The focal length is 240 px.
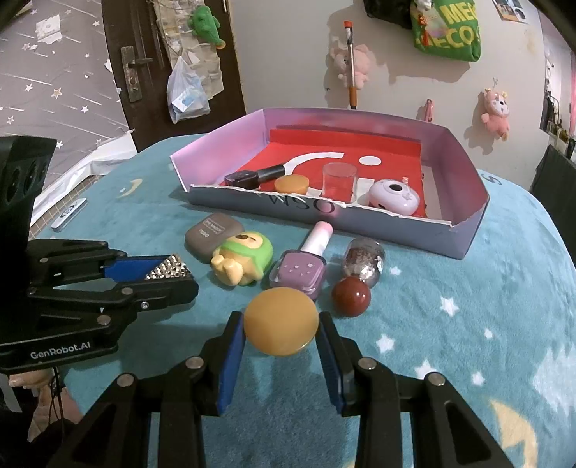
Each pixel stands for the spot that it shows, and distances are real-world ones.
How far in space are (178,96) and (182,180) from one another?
81.0 centimetres

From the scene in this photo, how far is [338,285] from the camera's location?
0.15 m

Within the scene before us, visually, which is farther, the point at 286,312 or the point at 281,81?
the point at 281,81

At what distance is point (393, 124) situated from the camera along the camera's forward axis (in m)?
0.31

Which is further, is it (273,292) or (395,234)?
(395,234)

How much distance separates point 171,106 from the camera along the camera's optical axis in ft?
2.68

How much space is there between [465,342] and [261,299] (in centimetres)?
14.2

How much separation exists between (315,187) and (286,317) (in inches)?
7.80

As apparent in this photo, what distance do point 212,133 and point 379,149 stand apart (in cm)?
24.7

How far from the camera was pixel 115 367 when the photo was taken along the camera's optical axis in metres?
0.12

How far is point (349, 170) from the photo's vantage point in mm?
238

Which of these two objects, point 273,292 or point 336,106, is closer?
point 273,292

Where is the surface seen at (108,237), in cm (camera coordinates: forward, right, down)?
(25.7, -24.3, -0.2)

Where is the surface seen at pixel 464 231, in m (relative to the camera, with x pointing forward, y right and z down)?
(0.153, 0.140, -0.006)

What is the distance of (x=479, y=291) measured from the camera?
0.15 meters

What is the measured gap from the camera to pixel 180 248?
0.22 m

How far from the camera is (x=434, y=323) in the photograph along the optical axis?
5.33 inches
